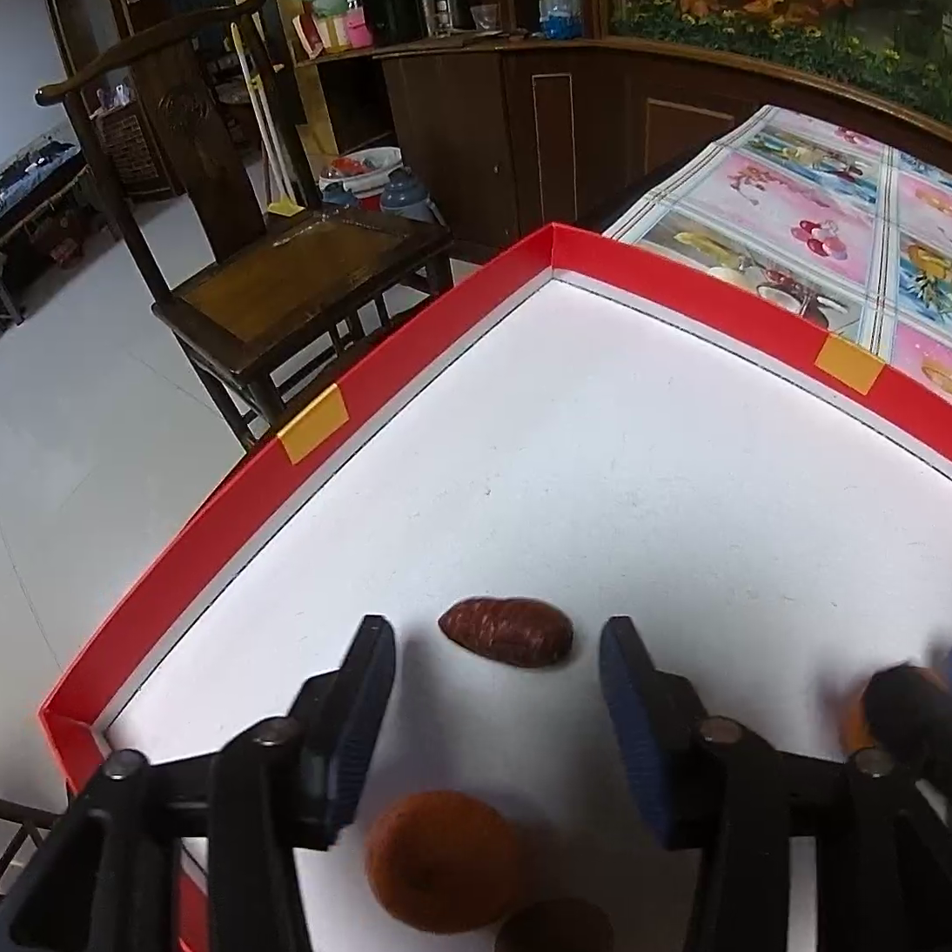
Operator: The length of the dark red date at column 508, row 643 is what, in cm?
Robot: 3.6 cm.
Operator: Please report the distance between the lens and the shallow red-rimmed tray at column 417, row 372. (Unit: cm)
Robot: 18.4 cm.
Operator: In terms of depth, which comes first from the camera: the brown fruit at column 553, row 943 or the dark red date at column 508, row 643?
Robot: Going with the brown fruit.
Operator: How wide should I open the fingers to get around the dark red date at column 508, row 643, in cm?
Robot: I'd put it at 1.7 cm.
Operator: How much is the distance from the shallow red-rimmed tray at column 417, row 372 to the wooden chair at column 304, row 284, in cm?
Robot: Around 71.1 cm, point to point.
